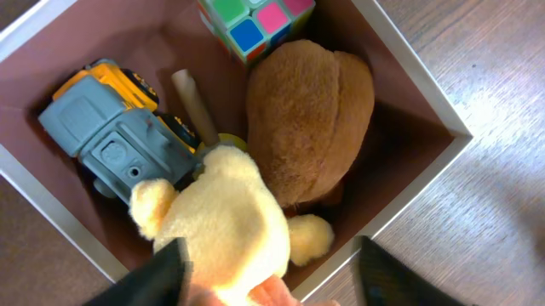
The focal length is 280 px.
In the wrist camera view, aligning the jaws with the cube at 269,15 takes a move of 0.1 inches left and 2.9 inches up.
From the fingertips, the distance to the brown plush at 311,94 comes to 3.4 inches.
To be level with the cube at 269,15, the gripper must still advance 4.6 inches.
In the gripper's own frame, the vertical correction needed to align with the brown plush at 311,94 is 1.4 inches up.
